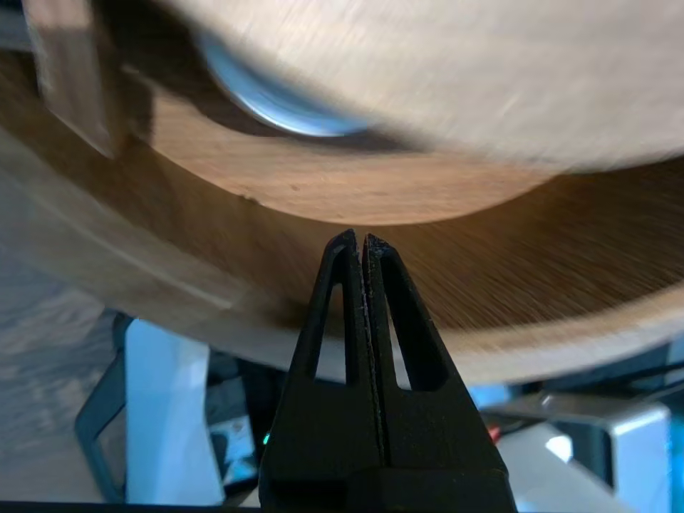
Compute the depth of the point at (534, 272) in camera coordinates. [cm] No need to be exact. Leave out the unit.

17

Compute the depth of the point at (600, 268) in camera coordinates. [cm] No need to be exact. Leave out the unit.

16

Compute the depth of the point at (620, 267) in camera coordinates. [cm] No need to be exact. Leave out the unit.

16

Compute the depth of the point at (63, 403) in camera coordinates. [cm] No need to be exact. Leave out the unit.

67

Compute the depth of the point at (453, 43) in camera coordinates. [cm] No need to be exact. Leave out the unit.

11

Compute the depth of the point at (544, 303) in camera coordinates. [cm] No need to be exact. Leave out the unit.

15

